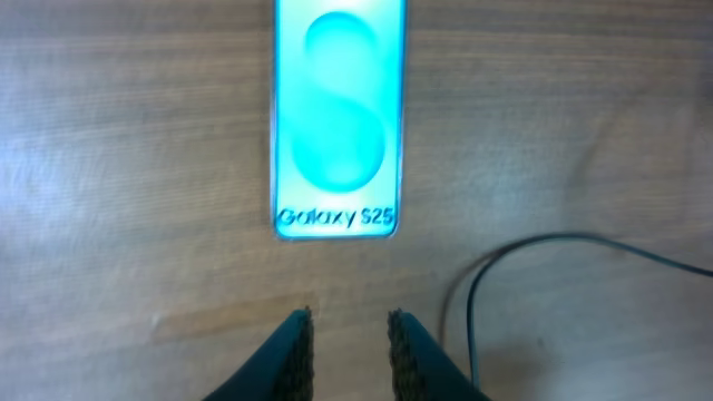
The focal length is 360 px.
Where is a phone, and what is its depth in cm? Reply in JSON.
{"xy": [340, 37], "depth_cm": 18.8}
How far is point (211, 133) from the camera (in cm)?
18.4
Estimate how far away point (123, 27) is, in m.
0.169
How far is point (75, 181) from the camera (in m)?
0.171
